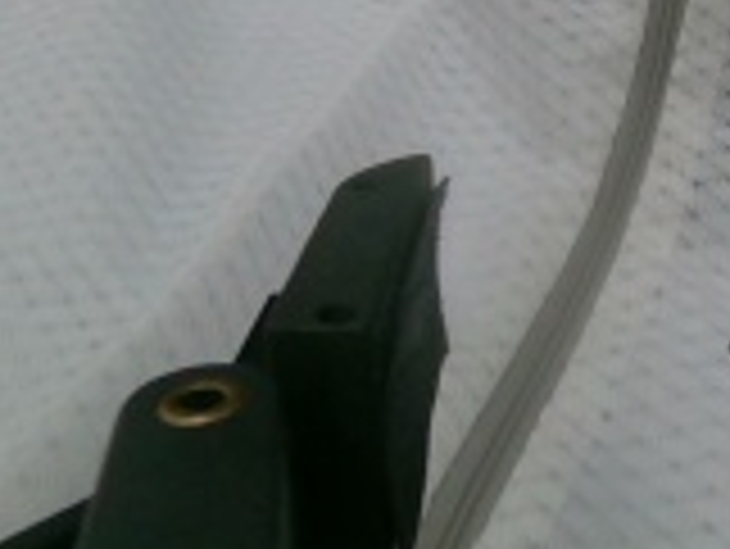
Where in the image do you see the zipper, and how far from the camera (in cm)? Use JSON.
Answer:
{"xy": [641, 106], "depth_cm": 22.1}

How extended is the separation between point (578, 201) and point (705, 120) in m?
0.038

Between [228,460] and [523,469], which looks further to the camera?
[523,469]

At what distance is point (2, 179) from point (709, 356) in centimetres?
15.5

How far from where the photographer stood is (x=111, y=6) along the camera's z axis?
0.868 feet

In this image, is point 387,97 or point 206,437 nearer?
point 206,437

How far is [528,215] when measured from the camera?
20.7cm

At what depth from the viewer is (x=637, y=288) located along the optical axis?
0.632 feet

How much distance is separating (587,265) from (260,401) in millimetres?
138

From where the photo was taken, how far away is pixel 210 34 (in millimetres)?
256

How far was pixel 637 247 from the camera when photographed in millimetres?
199

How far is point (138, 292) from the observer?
0.659 feet

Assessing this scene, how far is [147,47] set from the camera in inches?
9.96

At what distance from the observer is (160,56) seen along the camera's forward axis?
0.820 ft

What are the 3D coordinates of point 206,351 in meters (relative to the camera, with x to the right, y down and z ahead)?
(-0.028, 0.014, 0.188)

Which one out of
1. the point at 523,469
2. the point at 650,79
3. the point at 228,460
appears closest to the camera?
the point at 228,460

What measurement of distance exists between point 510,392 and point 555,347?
14 mm

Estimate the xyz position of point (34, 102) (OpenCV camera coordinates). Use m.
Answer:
(-0.078, -0.042, 0.243)
